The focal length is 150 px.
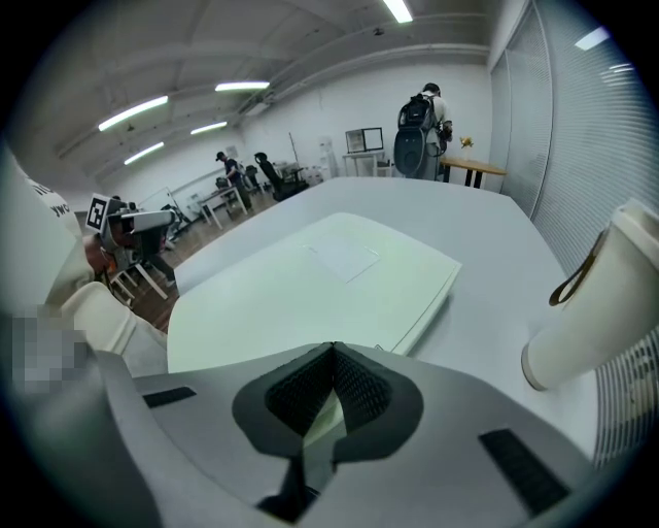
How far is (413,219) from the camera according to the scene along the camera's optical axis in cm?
37.8

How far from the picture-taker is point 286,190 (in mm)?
2226

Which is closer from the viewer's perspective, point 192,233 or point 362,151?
point 362,151

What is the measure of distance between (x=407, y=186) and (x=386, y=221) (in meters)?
0.38

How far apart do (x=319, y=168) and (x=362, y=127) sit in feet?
5.43

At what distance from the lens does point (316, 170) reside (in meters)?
4.14

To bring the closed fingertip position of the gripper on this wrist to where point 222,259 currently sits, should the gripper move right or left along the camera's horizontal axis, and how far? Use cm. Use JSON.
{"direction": "left", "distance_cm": 31.6}

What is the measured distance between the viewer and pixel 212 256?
42.1 cm

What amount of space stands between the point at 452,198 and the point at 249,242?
70.8cm

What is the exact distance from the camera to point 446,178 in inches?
61.06

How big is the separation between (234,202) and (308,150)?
3061 mm

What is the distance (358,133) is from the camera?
2591 mm

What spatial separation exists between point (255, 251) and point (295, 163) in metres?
5.05

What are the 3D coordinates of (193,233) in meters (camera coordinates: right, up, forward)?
(-3.935, 0.885, 3.436)

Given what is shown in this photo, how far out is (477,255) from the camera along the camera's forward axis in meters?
0.24

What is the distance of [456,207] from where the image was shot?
0.40 meters

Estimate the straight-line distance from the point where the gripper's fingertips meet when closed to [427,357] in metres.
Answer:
0.12

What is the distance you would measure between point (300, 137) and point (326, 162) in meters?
1.23

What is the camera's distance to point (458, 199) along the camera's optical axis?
44.6cm

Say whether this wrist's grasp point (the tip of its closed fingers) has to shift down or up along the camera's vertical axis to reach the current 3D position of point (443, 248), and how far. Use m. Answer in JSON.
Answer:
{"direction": "up", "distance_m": 0.087}

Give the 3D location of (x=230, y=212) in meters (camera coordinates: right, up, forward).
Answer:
(-2.860, 1.441, 3.714)

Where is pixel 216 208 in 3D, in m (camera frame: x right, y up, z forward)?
(-4.286, 2.063, 4.732)

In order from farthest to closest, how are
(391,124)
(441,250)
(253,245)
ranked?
(391,124) > (253,245) > (441,250)

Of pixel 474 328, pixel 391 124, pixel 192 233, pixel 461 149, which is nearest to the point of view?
pixel 474 328

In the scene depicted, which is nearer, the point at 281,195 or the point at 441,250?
the point at 441,250

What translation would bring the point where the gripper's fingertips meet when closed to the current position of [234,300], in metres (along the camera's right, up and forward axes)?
(-0.137, 0.002, 0.093)
